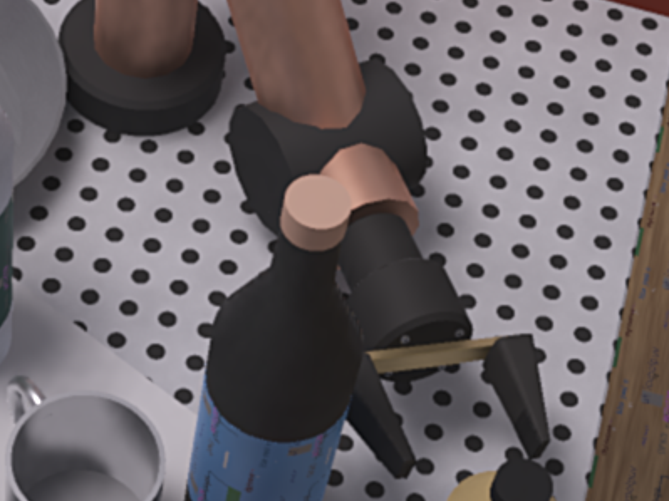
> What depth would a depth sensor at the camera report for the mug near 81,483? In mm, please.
1134
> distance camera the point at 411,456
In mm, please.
1057
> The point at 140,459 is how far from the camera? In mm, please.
1101
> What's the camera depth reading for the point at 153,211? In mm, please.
1256
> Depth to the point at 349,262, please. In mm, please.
1144
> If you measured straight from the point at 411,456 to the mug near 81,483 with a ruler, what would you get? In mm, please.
201
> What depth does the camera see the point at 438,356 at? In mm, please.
1118
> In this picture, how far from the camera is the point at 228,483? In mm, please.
1044
